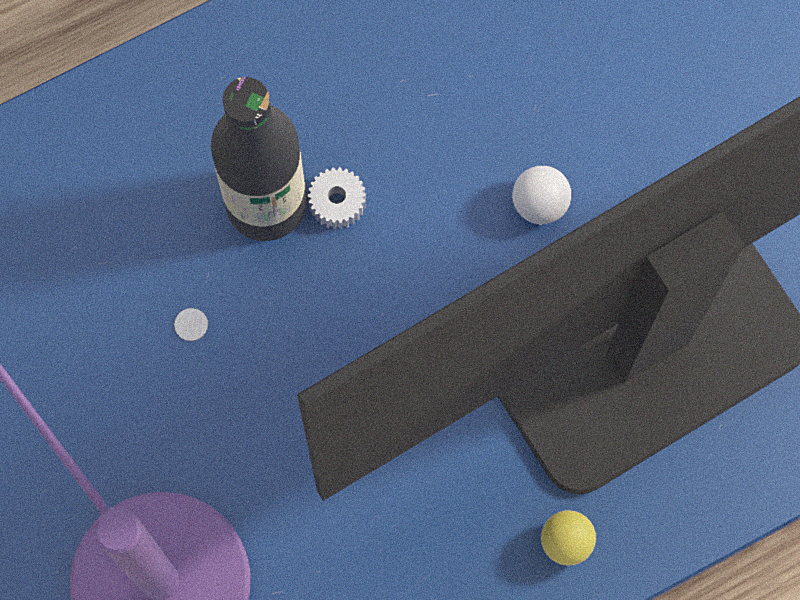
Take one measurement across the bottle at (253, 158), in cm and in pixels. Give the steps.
Real size ≈ 5.8 cm
Opposite edges: (214, 165), (299, 152)
Size in the image = √((299 − 214)² + (165 − 152)²) = 86 px
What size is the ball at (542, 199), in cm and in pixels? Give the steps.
Real size ≈ 4.1 cm
Opposite edges: (542, 166), (542, 223)
Size in the image = 223 − 166 = 57 px
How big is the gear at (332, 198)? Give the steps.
Real size ≈ 4.2 cm
Opposite edges: (308, 198), (365, 198)
Size in the image = 365 − 308 = 57 px
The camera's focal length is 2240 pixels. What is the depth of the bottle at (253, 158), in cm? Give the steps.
Distance = focal length × real size ÷ size in the image = 2240 × 5.8 ÷ 86 = 151.1 cm
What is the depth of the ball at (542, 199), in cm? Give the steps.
Distance = focal length × real size ÷ size in the image = 2240 × 4.1 ÷ 57 = 161.1 cm
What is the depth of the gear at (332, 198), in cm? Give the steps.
Distance = focal length × real size ÷ size in the image = 2240 × 4.2 ÷ 57 = 165.1 cm
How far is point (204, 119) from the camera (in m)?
1.674
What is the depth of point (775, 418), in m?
1.620
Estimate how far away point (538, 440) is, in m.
1.605
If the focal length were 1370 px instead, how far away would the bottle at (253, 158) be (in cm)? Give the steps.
Distance = focal length × real size ÷ size in the image = 1370 × 5.8 ÷ 86 = 92.4 cm
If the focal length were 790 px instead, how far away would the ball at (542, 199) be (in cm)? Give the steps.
Distance = focal length × real size ÷ size in the image = 790 × 4.1 ÷ 57 = 56.8 cm
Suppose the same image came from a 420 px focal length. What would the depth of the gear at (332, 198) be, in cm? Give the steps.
Distance = focal length × real size ÷ size in the image = 420 × 4.2 ÷ 57 = 30.9 cm
